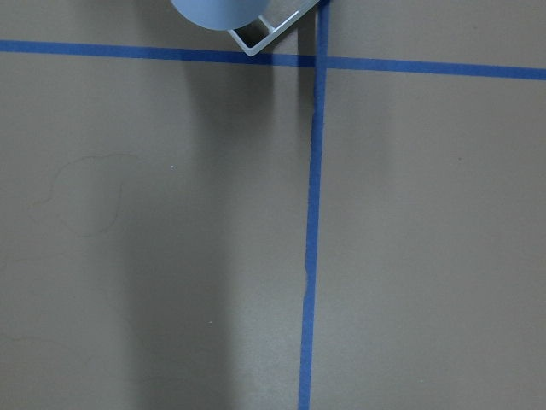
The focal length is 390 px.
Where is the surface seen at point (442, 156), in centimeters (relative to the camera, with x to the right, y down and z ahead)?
(14.9, -4.1, 34.5)

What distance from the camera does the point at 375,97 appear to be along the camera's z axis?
344mm

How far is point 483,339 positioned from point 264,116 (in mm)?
277

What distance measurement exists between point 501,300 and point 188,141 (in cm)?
31.0

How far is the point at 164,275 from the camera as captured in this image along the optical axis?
34.7cm

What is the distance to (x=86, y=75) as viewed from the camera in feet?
1.122

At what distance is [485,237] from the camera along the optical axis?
348 millimetres

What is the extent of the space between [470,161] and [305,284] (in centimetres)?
18.0

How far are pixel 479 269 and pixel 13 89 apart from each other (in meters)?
0.439

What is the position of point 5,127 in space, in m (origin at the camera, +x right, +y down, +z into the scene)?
(-0.234, -0.066, 0.342)

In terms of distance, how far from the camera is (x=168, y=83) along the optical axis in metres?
0.342

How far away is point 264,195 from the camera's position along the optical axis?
345mm

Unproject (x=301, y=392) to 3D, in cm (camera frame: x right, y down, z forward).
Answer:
(2.5, 16.9, 35.1)

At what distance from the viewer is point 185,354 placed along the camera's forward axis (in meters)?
0.349

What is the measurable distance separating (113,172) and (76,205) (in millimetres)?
44

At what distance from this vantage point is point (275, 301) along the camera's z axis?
1.143 ft

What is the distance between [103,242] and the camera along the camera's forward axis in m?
0.346

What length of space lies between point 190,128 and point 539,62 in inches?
12.27
